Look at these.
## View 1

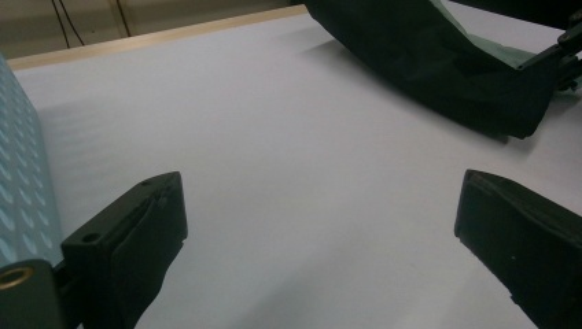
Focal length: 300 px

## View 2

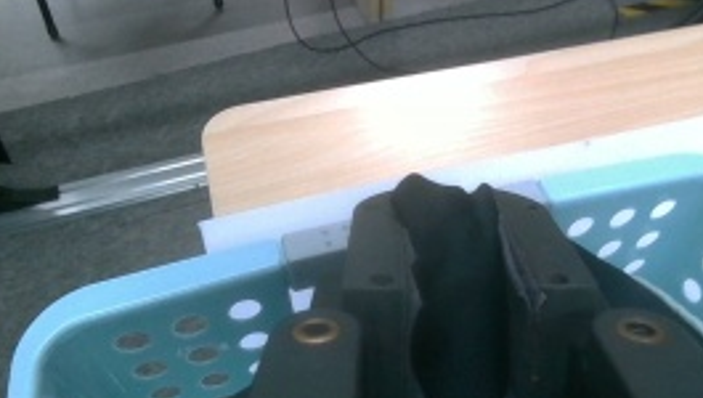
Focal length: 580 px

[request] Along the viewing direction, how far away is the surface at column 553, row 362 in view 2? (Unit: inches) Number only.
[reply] 3.0
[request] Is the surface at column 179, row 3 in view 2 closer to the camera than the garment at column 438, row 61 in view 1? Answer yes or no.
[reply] No.
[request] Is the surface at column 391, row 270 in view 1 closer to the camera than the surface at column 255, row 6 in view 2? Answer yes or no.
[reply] Yes.
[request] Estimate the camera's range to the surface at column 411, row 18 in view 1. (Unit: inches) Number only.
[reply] 11.2
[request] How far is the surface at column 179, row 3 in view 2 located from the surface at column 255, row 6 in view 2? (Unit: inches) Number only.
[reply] 7.9
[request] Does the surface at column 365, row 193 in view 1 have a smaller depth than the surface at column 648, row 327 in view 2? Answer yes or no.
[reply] No.
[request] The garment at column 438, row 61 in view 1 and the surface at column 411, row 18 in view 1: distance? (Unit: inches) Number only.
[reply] 2.1
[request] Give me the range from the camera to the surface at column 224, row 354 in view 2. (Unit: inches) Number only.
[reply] 6.8
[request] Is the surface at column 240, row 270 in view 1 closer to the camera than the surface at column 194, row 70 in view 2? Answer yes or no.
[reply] Yes.
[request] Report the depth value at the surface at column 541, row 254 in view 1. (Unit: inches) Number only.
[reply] 2.5
